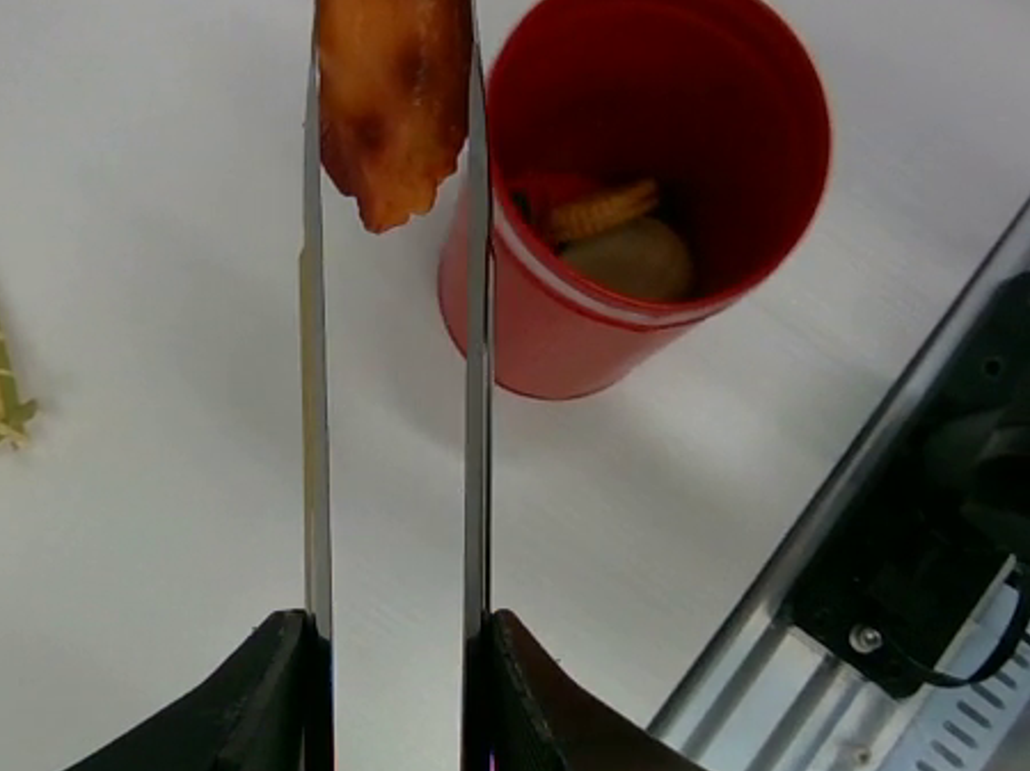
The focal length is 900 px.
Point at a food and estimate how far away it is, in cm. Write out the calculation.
Pixel: (392, 42)
Edge pixels: (321, 100), (465, 100)
Apparent size = 465 - 321 = 144 px
True size: about 3.2 cm
Depth = focal length * true size / apparent size = 900 * 3.2 / 144 = 20.0 cm
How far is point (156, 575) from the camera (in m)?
0.402
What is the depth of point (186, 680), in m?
0.400
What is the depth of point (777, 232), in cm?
28.0
